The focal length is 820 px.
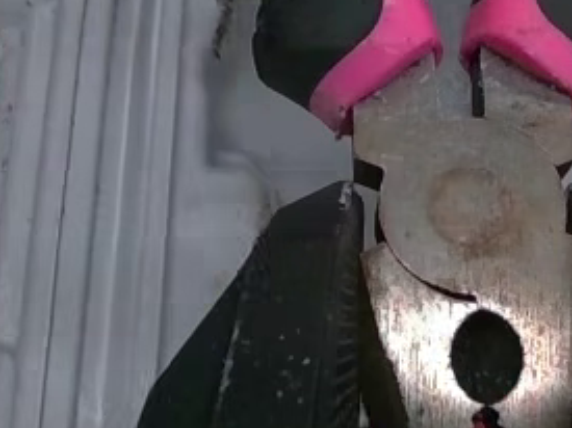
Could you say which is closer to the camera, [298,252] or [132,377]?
[298,252]

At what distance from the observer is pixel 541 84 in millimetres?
91

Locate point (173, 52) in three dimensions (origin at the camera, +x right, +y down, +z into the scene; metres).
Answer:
(-0.018, -0.026, 0.135)

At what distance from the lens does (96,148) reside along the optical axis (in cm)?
12.9

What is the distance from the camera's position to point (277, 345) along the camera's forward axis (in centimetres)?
6.7

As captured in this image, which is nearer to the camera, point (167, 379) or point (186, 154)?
point (167, 379)

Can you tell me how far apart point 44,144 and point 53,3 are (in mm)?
23

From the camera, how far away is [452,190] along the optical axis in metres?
0.09

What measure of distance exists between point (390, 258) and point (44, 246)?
62mm

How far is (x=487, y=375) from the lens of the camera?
8.0 centimetres

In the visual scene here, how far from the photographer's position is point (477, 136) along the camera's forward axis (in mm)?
88

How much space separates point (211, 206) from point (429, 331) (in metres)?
0.06

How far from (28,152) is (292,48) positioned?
5.4 cm

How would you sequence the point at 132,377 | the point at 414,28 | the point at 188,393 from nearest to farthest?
the point at 188,393
the point at 414,28
the point at 132,377

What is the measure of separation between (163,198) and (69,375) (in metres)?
0.03

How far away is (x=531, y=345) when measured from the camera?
0.262 ft

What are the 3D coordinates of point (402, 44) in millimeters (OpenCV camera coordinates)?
(13, -19, 90)

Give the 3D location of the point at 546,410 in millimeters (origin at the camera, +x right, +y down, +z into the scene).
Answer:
(25, 19, 79)

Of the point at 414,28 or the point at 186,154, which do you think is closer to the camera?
the point at 414,28

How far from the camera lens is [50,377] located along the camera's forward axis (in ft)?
0.41

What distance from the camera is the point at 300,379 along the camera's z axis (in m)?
0.06

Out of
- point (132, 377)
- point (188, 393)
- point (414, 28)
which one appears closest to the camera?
point (188, 393)
